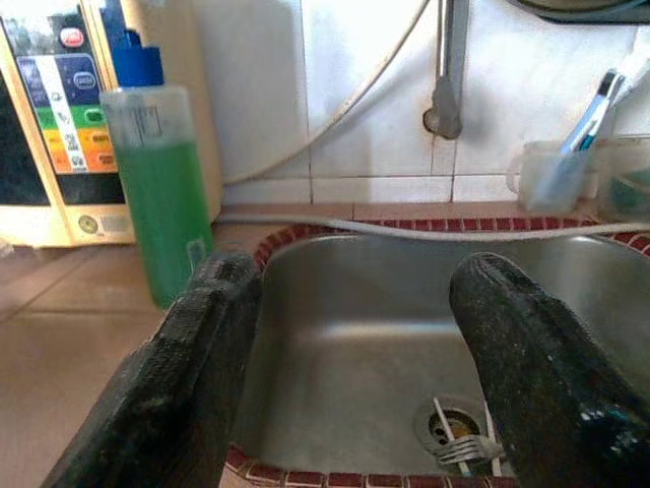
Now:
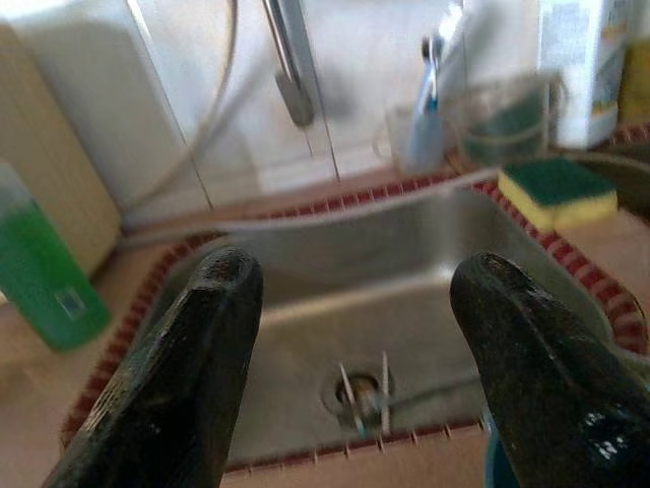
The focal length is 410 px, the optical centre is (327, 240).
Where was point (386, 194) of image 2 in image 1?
[511, 226]
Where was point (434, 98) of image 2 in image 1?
[591, 137]
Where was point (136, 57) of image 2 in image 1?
[290, 35]
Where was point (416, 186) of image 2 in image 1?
[545, 225]
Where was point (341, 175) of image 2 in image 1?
[456, 199]
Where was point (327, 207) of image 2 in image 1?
[446, 226]
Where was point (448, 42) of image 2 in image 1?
[628, 81]
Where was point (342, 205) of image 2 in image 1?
[462, 227]
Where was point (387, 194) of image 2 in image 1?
[512, 226]
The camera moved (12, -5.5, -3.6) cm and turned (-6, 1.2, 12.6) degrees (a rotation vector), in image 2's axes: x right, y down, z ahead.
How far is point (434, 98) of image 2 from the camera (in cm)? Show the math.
In image 1: (591, 137)
Lens distortion: small
Without the rotation = (591, 137) rotated by (6, -1.2, -12.6) degrees = (555, 35)
Shift in x = 555 - 434 = 121 px
Pixels from centre = 555 - 327 = 228 px
Depth = (focal length · move right - pixels from centre · move ahead) / shift = (410 · 12 - 228 · (-3.6)) / 121 = (4920 - (-820.8)) / 121 = 5740.8 / 121 = 47.4 cm
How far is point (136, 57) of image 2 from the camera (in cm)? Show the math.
In image 1: (290, 35)
Lens distortion: small
Without the rotation = (290, 35) rotated by (6, -1.2, -12.6) degrees = (227, -7)
Shift in x = 227 - 136 = 91 px
Pixels from centre = 227 - 327 = -100 px
Depth = (focal length · move right - pixels from centre · move ahead) / shift = (410 · 12 - (-100) · (-3.6)) / 91 = (4920 - 360) / 91 = 4560 / 91 = 50.1 cm
